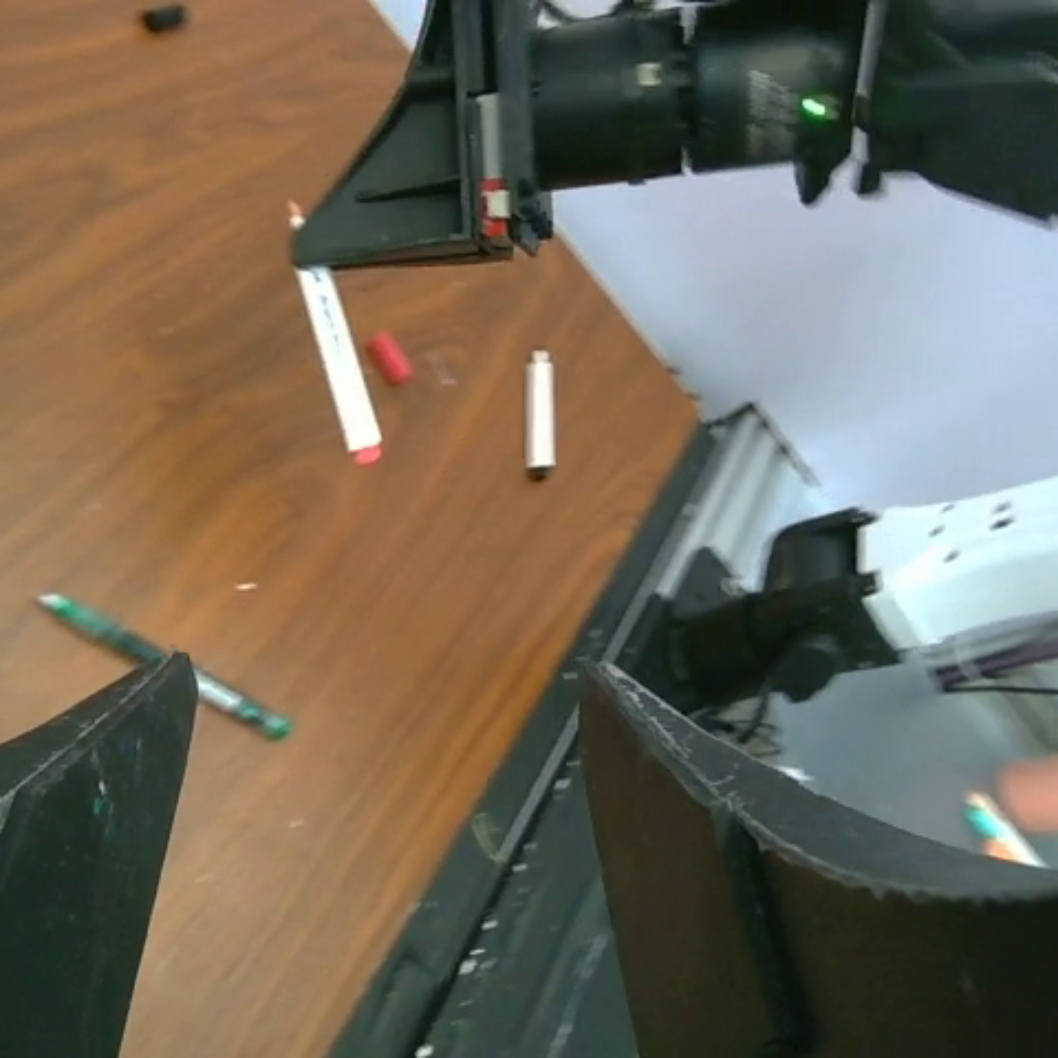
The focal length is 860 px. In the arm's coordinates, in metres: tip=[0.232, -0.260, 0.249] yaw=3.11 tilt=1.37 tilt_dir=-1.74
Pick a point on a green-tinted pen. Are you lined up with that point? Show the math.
Green-tinted pen: pixel (80, 618)
Going straight down, the gripper lands at: (60, 848)
Gap right in the image ≈ -0.011 m (measured parallel to the ground, though from here the point appears right of the landing spot)
Gap up in the image ≈ 0.089 m
Image right, in the arm's axes = (cos(yaw), sin(yaw)) = (cos(3.11), sin(3.11)) = (-1.000, 0.032)
Image up, in the arm's axes = (-sin(yaw), cos(yaw)) = (-0.032, -1.000)
Move = gap right × image right + gap up × image up = -0.011 × (-1.000, 0.032) + 0.089 × (-0.032, -1.000) = (0.008, -0.089) m
Goal = tip + move = (0.232, -0.260) + (0.008, -0.089) = (0.240, -0.349) m
Distance to move = √(0.008² + (-0.089)²) = 0.089 m
Lined up (within 0.02 m)? 0.089 ≥ 0.02, so no
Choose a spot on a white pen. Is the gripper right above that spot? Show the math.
White pen: pixel (316, 281)
Going straight down, the gripper lands at: (60, 848)
Gap right in the image ≈ 0.035 m
Gap up in the image ≈ 0.212 m
Image right, in the arm's axes = (cos(yaw), sin(yaw)) = (cos(3.11), sin(3.11)) = (-1.000, 0.032)
Image up, in the arm's axes = (-sin(yaw), cos(yaw)) = (-0.032, -1.000)
Move = gap right × image right + gap up × image up = 0.035 × (-1.000, 0.032) + 0.212 × (-0.032, -1.000) = (-0.042, -0.211) m
Goal = tip + move = (0.232, -0.260) + (-0.042, -0.211) = (0.190, -0.471) m
Distance to move = √((-0.042)² + (-0.211)²) = 0.215 m
Lined up (within 0.02 m)? 0.215 ≥ 0.02, so no
